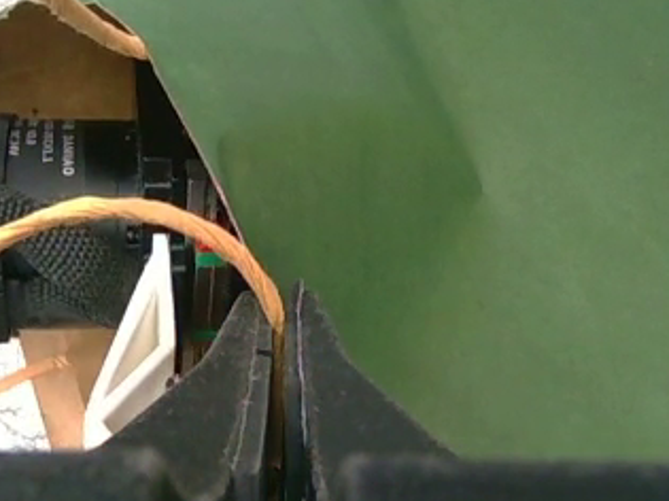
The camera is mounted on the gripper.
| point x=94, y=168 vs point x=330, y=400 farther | point x=94, y=168 |
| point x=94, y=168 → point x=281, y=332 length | 0.098 m |
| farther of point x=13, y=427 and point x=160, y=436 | point x=13, y=427 |
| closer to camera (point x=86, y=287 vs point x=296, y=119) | point x=296, y=119 |
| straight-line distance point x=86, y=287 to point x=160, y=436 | 0.123 m |
